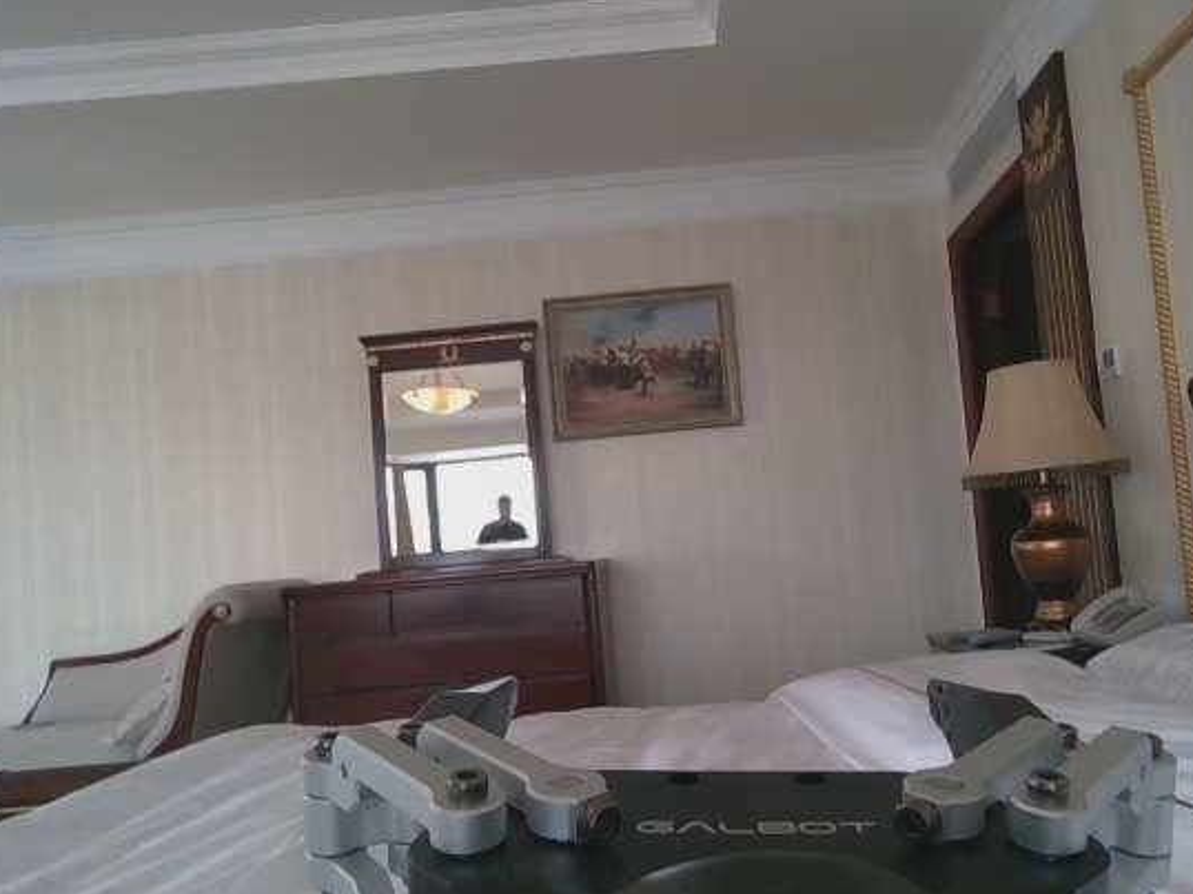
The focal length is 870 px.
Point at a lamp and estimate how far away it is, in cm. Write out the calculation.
Location: (1041, 429)
Edge pixels: (993, 371), (1090, 560)
Size in the image = √((1090 - 993)² + (560 - 371)²) = 212 px
True size ≈ 57.3 cm
Depth = focal length · true size / size in the image = 870 · 57.3 / 212 = 235.1 cm
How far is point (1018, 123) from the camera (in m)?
2.823
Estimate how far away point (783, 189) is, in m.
3.704
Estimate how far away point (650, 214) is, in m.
3.708
